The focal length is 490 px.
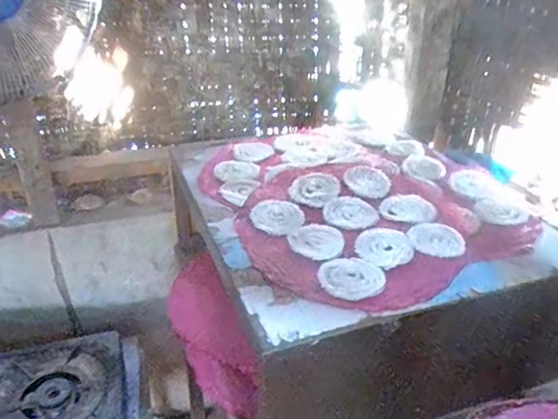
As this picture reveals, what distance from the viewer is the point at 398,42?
1.34 meters

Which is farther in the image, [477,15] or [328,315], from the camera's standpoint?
[477,15]

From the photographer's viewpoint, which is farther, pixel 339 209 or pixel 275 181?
pixel 275 181

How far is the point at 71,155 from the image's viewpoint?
1.22 metres

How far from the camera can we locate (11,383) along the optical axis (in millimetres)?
1040

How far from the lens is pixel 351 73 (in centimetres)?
134.7

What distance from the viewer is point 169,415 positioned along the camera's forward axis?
1559 mm

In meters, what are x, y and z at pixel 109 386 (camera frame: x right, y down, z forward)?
(-0.360, 0.375, 1.033)

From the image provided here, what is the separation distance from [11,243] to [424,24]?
1.14m

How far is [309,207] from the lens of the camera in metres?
0.82

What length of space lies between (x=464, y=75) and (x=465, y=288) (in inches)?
31.41

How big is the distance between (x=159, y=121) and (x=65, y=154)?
0.25 m

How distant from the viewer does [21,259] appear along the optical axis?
1.19 metres

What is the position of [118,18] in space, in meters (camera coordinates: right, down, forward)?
(-0.372, -0.442, 1.130)

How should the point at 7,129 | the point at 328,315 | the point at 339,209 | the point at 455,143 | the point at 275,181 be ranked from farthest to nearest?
the point at 455,143
the point at 7,129
the point at 275,181
the point at 339,209
the point at 328,315

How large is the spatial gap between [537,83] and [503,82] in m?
0.09

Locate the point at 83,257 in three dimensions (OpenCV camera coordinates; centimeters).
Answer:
(-49.9, 12.3, 124.5)

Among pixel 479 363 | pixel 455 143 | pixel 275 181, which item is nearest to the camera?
pixel 479 363

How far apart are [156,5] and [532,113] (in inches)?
35.55

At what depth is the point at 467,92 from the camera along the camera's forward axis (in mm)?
1302

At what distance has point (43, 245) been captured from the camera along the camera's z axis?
3.895 feet

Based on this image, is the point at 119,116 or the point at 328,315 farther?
the point at 119,116

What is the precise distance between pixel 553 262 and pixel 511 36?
0.64 m
